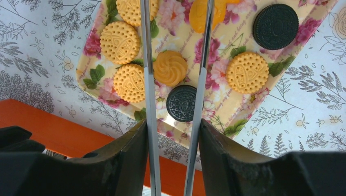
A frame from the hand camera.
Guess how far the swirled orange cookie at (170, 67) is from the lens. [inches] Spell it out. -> eight inches
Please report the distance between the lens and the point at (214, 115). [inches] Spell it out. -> nine inches
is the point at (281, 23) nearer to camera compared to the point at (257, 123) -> yes
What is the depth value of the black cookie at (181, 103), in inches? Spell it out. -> eight inches
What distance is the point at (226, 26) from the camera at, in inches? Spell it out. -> eight inches
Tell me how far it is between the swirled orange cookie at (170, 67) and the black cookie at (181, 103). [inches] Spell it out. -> two inches
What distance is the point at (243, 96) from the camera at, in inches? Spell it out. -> nine inches
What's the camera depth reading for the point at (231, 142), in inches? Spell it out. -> four inches
